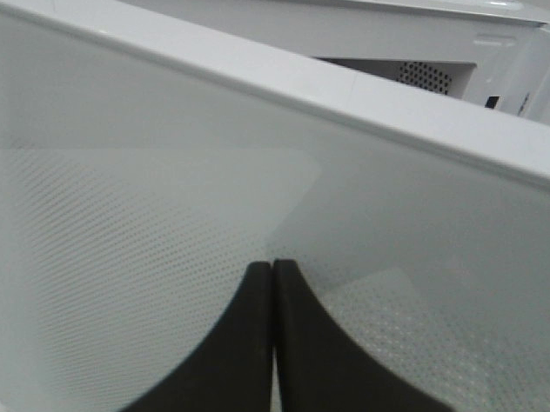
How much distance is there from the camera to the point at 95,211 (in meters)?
0.141

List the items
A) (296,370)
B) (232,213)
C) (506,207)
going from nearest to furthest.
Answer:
(296,370) → (506,207) → (232,213)

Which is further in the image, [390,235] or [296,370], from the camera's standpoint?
[390,235]

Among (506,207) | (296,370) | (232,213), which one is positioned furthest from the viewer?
(232,213)

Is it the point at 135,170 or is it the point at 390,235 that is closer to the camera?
the point at 390,235

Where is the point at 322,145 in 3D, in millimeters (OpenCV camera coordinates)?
(11, -14, 102)

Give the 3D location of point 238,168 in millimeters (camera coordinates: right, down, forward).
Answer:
(-10, -10, 113)

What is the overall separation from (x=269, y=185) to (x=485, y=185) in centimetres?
5.0

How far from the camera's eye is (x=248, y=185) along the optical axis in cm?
11.5

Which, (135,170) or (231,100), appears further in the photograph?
(135,170)

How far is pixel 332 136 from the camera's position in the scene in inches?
3.93

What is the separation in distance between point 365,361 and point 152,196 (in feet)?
0.267

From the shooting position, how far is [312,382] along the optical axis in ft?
0.218

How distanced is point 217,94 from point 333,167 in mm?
34

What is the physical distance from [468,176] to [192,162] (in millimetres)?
69

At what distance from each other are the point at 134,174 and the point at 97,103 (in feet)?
0.073

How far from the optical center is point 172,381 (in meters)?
0.069

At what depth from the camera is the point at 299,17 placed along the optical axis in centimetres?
19.4

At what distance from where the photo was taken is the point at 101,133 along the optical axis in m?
0.125

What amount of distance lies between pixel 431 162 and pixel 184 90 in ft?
0.203

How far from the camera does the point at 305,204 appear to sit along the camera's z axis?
0.364ft

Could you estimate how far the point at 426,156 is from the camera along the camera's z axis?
0.094 meters

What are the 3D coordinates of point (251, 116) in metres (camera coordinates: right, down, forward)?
(-0.006, -0.022, 0.105)
